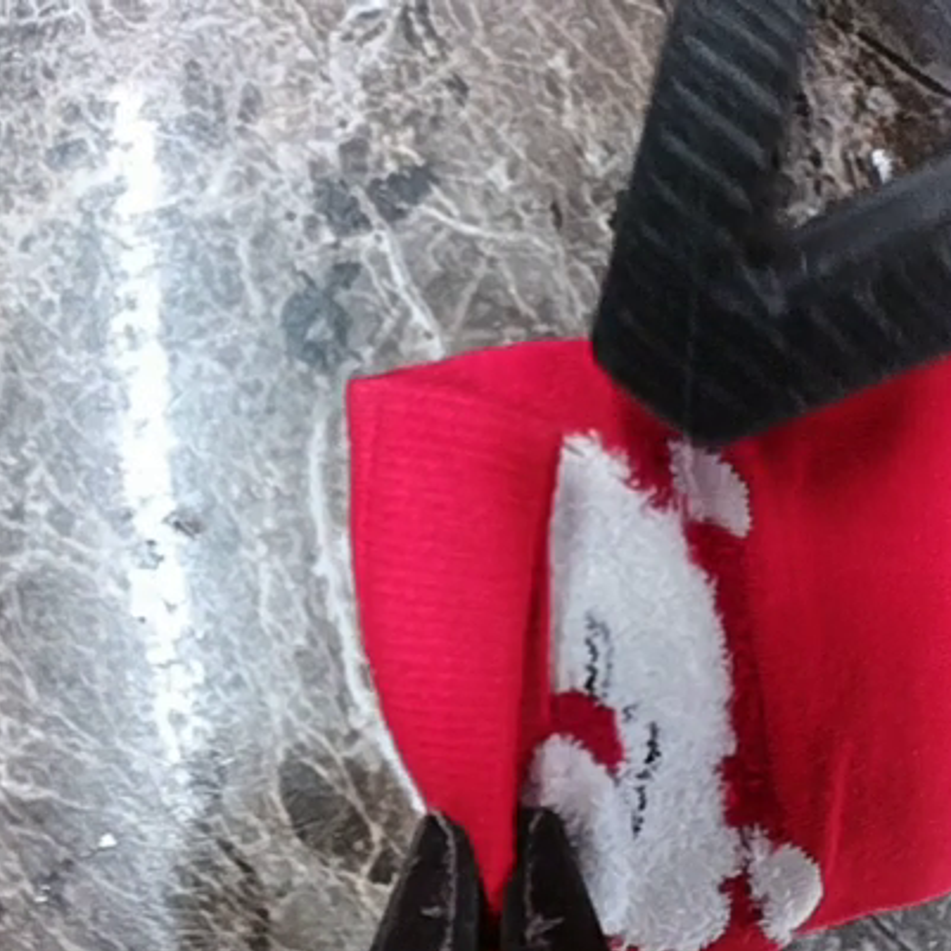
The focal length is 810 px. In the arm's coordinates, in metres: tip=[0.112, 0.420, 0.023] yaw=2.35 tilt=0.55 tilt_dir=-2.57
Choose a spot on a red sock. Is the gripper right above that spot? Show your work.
Red sock: at (831, 669)
Going straight down, the gripper lands at: (476, 815)
Offset right in the picture ≈ 0.042 m
Offset up in the picture ≈ 0.017 m
Picture right, in the arm's axes = (cos(yaw), sin(yaw)) = (cos(2.35), sin(2.35)) = (-0.703, 0.711)
Picture up, in the arm's axes = (-sin(yaw), cos(yaw)) = (-0.711, -0.703)
Move = offset right · picture right + offset up · picture up = 0.042 · (-0.703, 0.711) + 0.017 · (-0.711, -0.703) = (-0.042, 0.018) m
New position = tip + move = (0.112, 0.420) + (-0.042, 0.018) = (0.070, 0.438) m
Length of the move = √((-0.042)² + 0.018²) = 0.046 m
Lined up (within 0.02 m)? 0.046 ≥ 0.02, so no
